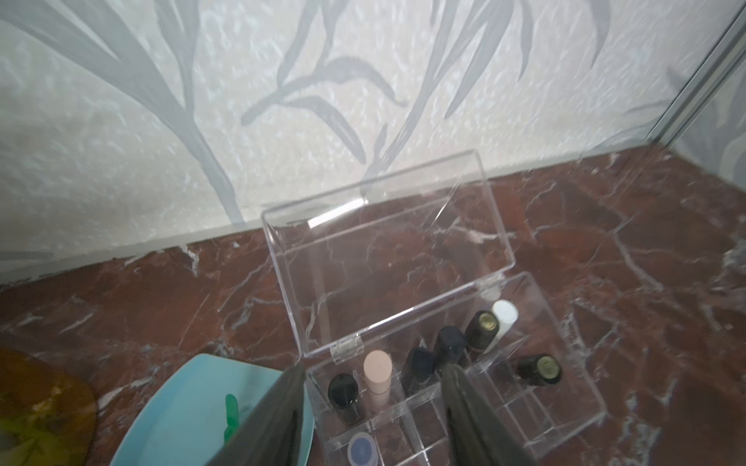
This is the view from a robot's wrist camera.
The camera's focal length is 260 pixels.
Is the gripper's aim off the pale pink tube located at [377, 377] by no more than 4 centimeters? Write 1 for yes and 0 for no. 0
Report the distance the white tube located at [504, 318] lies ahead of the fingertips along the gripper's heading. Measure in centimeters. 9.6 centimeters
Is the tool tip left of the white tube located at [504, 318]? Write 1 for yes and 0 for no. 1
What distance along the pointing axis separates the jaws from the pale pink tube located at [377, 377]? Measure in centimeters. 4.6 centimeters
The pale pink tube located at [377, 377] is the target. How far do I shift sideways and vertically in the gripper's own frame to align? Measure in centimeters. right: 0.4 centimeters / down: 6.3 centimeters
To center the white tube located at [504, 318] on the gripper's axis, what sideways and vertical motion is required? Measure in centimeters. right: 10.7 centimeters / down: 6.5 centimeters
